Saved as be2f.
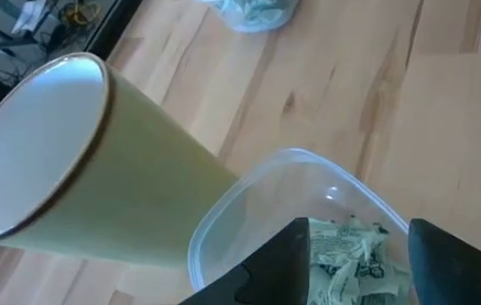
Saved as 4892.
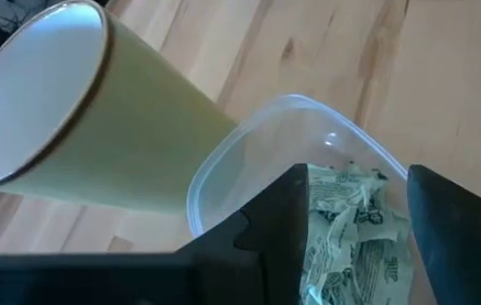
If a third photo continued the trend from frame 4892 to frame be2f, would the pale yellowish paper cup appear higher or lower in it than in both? lower
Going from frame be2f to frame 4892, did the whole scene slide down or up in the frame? up
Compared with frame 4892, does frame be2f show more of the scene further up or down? up
